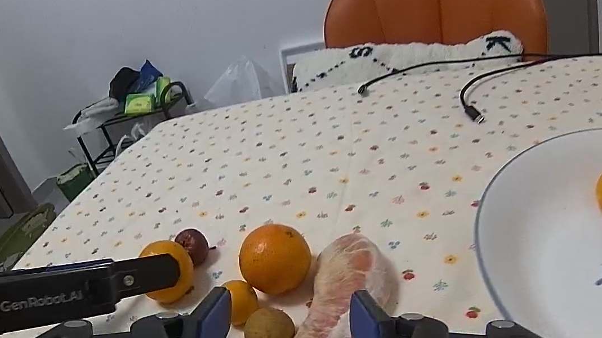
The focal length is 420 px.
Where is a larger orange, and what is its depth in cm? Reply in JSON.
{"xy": [276, 258], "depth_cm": 22.7}
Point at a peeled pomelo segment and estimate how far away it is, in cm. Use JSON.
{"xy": [351, 263], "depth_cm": 22.5}
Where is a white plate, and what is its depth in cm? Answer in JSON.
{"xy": [551, 256], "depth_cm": 19.6}
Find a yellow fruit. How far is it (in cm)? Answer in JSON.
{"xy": [244, 301], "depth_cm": 22.3}
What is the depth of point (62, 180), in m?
2.010
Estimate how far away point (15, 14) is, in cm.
188.5
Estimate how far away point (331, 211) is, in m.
0.301
